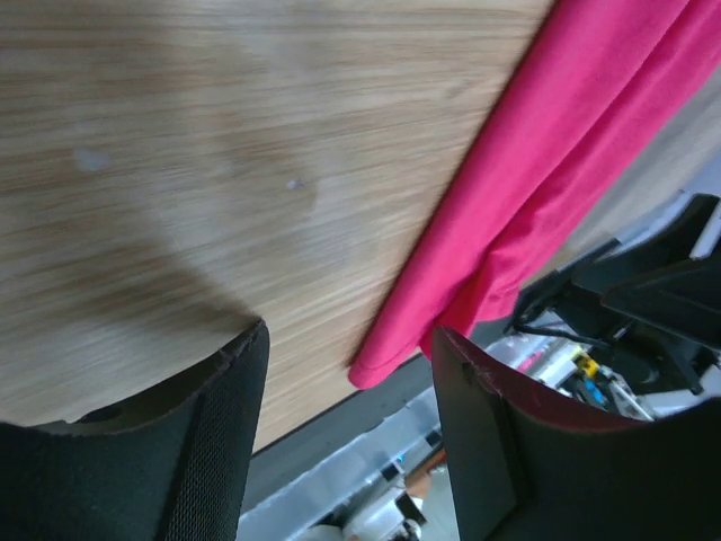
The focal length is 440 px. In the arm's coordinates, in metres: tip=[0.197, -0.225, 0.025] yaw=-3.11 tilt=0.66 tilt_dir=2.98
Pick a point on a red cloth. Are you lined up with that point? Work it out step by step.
Red cloth: at (610, 68)
Spot straight below the gripper: (321, 291)
Error right in the picture ~ 0.120 m
Error up in the picture ~ 0.046 m
Picture right, in the arm's axes = (cos(yaw), sin(yaw)) = (cos(-3.11), sin(-3.11)) = (-1.000, -0.032)
Picture up, in the arm's axes = (-sin(yaw), cos(yaw)) = (0.032, -1.000)
Move = error right * picture right + error up * picture up = 0.120 * (-1.000, -0.032) + 0.046 * (0.032, -1.000) = (-0.119, -0.050) m
New position = tip + move = (0.197, -0.225) + (-0.119, -0.050) = (0.078, -0.275) m
Distance to move = sqrt((-0.119)**2 + (-0.050)**2) = 0.129 m
Lined up (within 0.02 m)? 0.129 >= 0.02, so no
